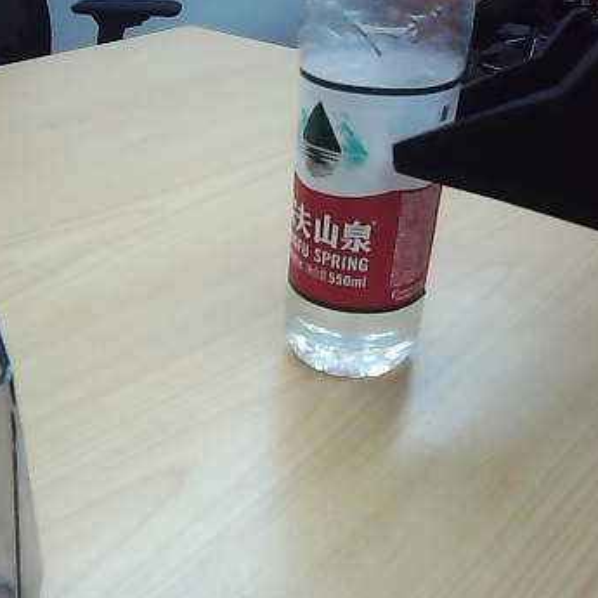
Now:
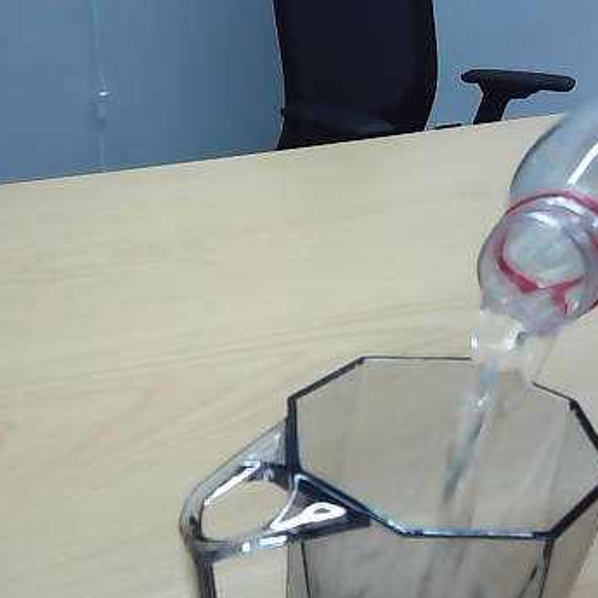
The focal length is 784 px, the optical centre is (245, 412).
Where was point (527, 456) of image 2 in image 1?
out of view
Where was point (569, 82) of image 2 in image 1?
[176, 6]
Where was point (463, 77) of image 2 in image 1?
[74, 8]
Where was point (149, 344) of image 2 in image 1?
out of view
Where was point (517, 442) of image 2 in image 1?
out of view
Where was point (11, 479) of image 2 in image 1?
out of view
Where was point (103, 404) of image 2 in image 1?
out of view
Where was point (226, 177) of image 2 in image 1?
out of view
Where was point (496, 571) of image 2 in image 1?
out of view
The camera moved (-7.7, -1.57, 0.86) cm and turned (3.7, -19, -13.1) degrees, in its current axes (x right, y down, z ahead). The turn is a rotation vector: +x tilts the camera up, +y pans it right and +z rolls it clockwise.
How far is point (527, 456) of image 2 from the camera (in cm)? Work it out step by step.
Match in image 1: out of view, so can't triangulate
Depth by eye ~ 21.8 cm
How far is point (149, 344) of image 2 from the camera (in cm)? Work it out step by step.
Match in image 1: out of view, so can't triangulate
Depth by eye ~ 44.7 cm
